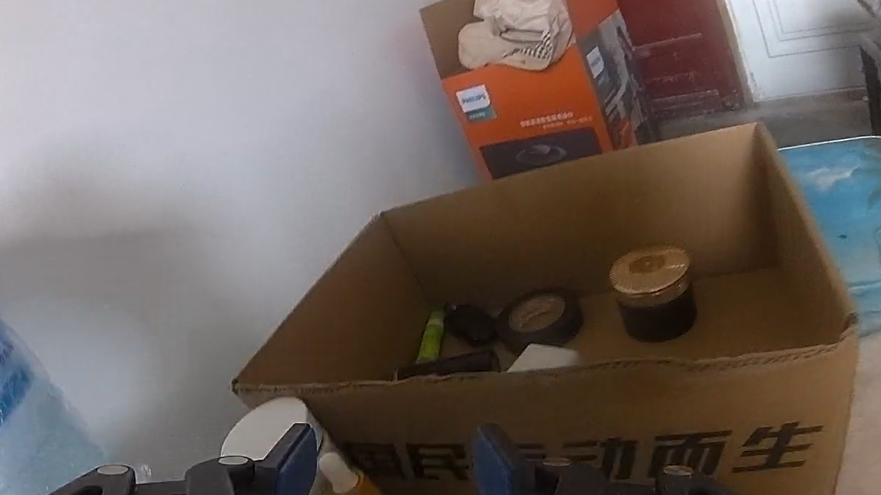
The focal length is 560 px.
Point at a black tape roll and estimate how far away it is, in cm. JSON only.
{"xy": [546, 315], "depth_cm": 39.4}
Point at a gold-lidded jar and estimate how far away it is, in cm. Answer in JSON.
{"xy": [649, 278], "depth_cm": 32.5}
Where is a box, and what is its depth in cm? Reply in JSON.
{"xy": [521, 121], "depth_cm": 133.3}
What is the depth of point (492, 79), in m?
1.300
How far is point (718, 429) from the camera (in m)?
0.181
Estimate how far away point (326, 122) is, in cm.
120.7
